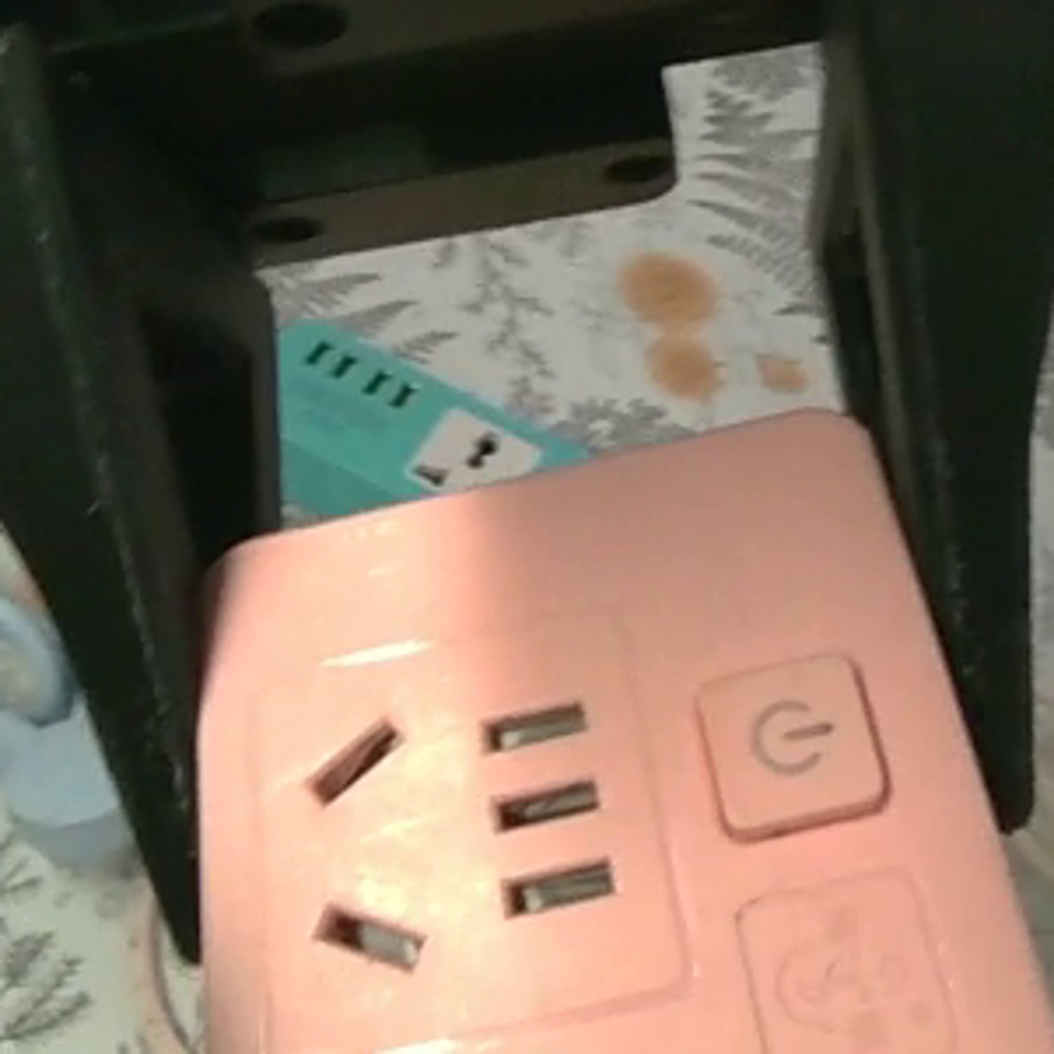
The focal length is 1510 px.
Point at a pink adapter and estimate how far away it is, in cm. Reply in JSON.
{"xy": [628, 985], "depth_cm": 10.4}
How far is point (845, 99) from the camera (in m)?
0.123
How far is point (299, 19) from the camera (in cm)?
12.2
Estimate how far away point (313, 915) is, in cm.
11.0
